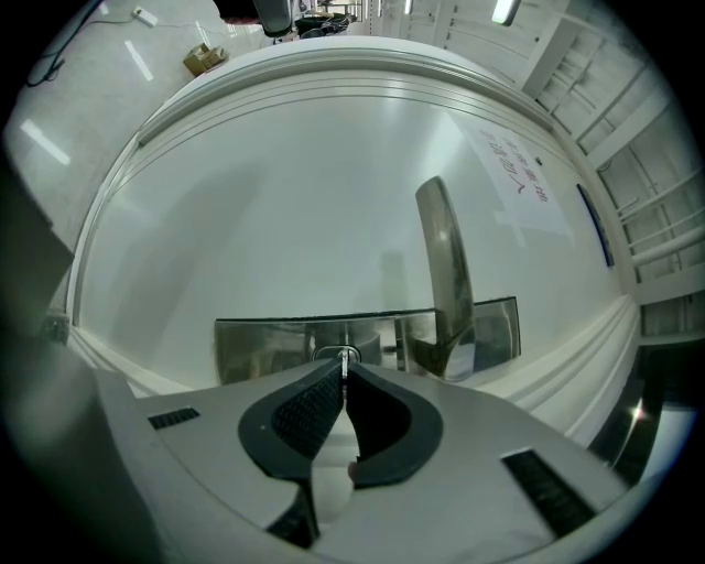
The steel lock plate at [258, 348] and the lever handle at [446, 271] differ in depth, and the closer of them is the lever handle.
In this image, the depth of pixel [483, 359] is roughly 12.8 cm.
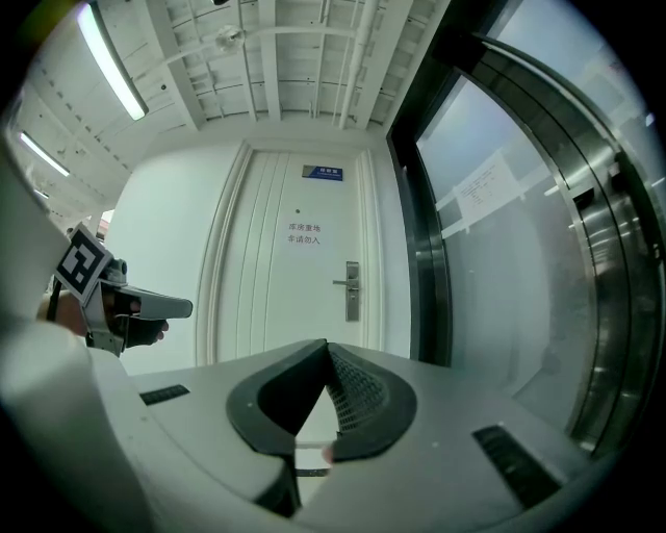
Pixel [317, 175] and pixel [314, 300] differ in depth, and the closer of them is pixel [314, 300].
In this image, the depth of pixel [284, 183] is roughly 95.1 cm.
